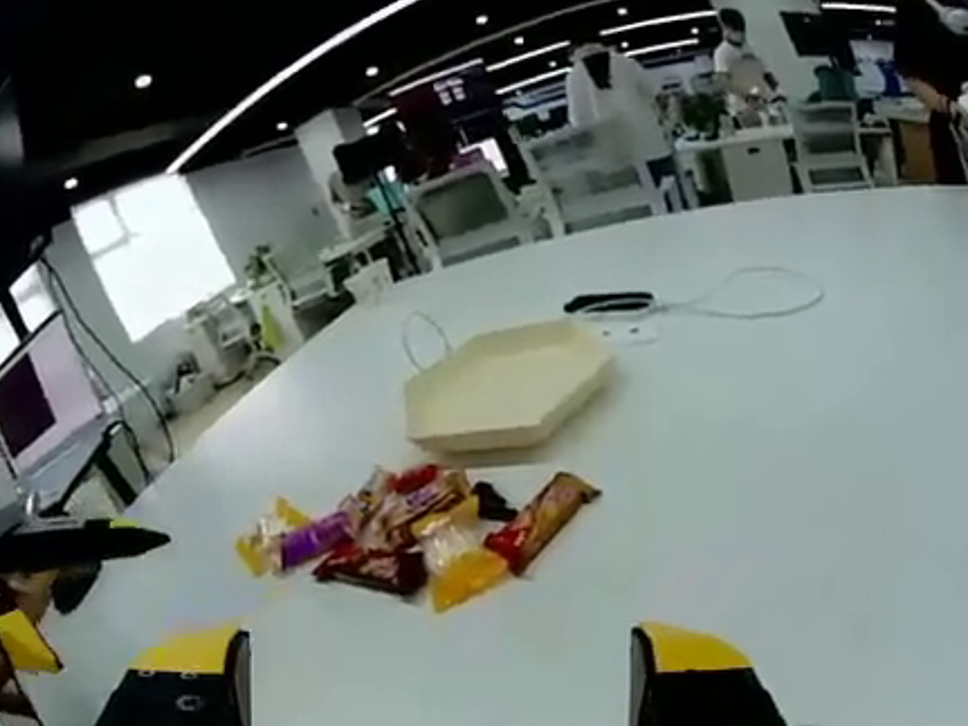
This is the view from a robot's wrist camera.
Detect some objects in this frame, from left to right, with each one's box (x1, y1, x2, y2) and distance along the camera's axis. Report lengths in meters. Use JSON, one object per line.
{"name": "green potted plant", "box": [243, 245, 274, 288], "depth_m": 3.879}
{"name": "office chair", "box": [265, 249, 337, 310], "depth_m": 3.656}
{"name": "purple wrapped candy", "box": [281, 510, 350, 571], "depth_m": 0.356}
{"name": "candy bar", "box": [314, 546, 427, 598], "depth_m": 0.293}
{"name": "candy bar", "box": [339, 468, 393, 537], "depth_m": 0.394}
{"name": "candy bar", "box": [391, 463, 440, 494], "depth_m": 0.383}
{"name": "beige hexagonal tray", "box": [404, 321, 613, 452], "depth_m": 0.467}
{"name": "office chair", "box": [409, 160, 535, 270], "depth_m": 1.958}
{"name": "yellow wrapped candy", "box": [413, 497, 510, 614], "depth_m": 0.277}
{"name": "candy bar", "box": [472, 481, 517, 524], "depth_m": 0.315}
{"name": "candy bar", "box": [485, 472, 600, 575], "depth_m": 0.278}
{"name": "office chair", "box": [523, 121, 681, 236], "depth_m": 1.641}
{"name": "green potted plant", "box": [683, 92, 723, 137], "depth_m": 2.206}

